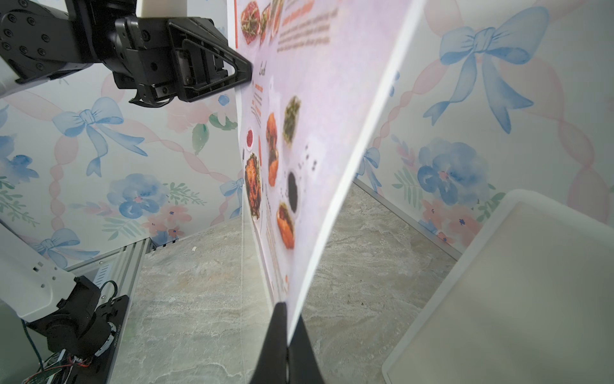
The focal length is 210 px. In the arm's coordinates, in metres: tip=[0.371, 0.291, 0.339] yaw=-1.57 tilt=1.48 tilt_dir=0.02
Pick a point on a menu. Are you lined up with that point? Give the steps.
Menu: pixel (325, 50)
Where the gripper would land, going straight down: (295, 314)
Gap right in the picture ≈ 0.022 m
Gap up in the picture ≈ 0.023 m
Picture right, in the arm's axes = (cos(yaw), sin(yaw)) = (cos(-1.57), sin(-1.57)) = (0.001, -1.000)
Picture up, in the arm's axes = (-sin(yaw), cos(yaw)) = (1.000, 0.001)
Move = gap right × picture right + gap up × picture up = 0.022 × (0.001, -1.000) + 0.023 × (1.000, 0.001) = (0.023, -0.022) m
Target = tip + move = (0.371, 0.291) + (0.023, -0.022) = (0.394, 0.269) m
Distance to move = √(0.023² + (-0.022)²) = 0.032 m
Lined up (within 0.02 m)? 0.032 ≥ 0.02, so no
